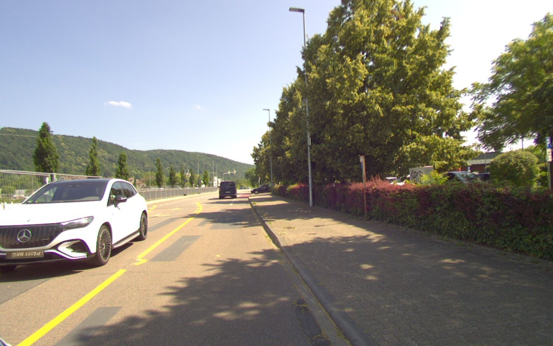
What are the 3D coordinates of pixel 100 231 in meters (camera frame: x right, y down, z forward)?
(-3.23, 1.04, 6.40)

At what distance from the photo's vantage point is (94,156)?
31.4 meters

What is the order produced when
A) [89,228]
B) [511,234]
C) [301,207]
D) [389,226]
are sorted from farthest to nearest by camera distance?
[301,207] > [389,226] > [89,228] > [511,234]

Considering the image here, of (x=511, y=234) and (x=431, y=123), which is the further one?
(x=431, y=123)

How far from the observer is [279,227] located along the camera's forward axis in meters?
10.6

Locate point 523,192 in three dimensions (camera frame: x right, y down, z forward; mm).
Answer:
(3882, 304, 5426)

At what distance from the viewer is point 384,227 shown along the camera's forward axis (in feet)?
29.9

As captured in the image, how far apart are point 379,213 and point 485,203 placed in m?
4.30

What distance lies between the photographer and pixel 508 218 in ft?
18.6

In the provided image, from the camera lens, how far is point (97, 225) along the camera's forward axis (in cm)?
641

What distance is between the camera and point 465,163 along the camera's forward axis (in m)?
16.8

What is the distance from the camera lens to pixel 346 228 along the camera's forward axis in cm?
955

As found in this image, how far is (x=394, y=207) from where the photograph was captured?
366 inches

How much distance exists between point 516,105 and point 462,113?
6676 millimetres

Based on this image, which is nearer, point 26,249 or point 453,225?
point 26,249

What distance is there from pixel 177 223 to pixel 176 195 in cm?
4204

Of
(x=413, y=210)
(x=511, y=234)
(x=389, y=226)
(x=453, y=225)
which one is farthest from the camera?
(x=389, y=226)

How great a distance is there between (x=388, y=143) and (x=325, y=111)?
10.2 feet

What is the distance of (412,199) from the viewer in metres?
8.45

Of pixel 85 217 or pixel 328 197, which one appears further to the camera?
pixel 328 197

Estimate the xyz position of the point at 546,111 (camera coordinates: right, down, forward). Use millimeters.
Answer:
(15682, -3493, 20039)

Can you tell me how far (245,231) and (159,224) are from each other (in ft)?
15.9

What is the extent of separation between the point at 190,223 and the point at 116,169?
27.8 metres
